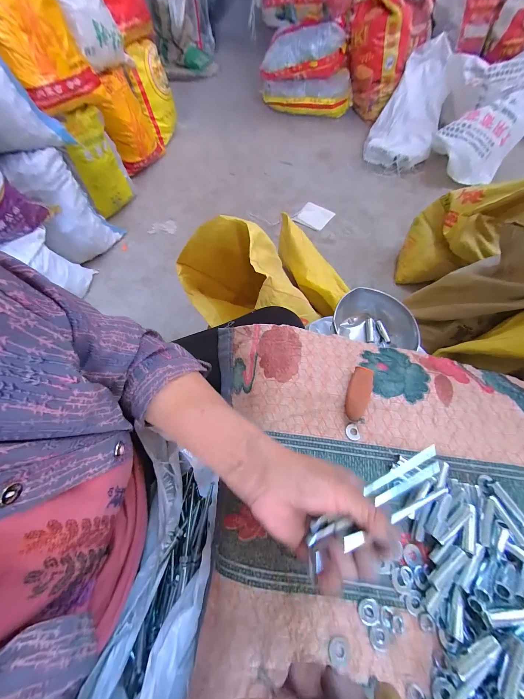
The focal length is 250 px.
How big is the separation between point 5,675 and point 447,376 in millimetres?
466

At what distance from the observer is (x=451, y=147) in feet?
3.87

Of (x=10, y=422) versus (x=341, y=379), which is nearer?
(x=10, y=422)

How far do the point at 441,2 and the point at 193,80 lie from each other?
5.128ft

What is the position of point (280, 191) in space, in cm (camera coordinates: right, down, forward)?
(9.0, -77.2, 121.6)

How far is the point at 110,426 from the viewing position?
0.23 meters

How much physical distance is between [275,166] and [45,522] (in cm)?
153.7

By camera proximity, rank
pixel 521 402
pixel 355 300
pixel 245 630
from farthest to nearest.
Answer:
1. pixel 355 300
2. pixel 521 402
3. pixel 245 630

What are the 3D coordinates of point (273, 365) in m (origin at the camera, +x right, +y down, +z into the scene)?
(0.016, 0.021, 0.340)

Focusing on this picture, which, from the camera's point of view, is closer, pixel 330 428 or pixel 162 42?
pixel 330 428

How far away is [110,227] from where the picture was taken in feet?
3.31

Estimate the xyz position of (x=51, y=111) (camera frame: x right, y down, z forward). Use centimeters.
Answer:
(-64.4, -73.1, 76.3)

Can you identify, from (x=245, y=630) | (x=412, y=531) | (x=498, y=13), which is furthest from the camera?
(x=498, y=13)

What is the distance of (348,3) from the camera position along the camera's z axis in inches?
42.57

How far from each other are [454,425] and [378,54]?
73.64 inches

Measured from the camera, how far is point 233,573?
0.25 meters

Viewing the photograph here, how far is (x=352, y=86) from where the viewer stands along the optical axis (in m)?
1.37

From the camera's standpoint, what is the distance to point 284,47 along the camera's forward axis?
1.25 meters

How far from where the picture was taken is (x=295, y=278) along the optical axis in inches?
30.91

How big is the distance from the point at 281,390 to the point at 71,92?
1.10 metres

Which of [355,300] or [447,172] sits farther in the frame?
[447,172]

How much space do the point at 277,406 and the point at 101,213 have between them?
1.17 m

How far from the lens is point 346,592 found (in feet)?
0.81
